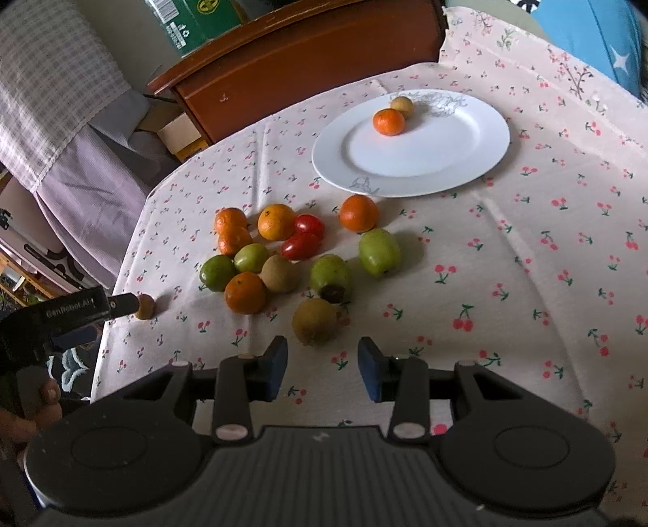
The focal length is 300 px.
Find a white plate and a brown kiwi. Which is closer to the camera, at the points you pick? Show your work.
White plate: pixel (405, 187), depth ≈ 22.5 cm
Brown kiwi: pixel (315, 321), depth ≈ 17.5 cm
Depths: 17.5 < 22.5
Closer: brown kiwi
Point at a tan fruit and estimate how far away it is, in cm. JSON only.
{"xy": [402, 106], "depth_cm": 28.0}
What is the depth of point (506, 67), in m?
0.24
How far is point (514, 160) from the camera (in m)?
0.21
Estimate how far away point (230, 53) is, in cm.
34.4
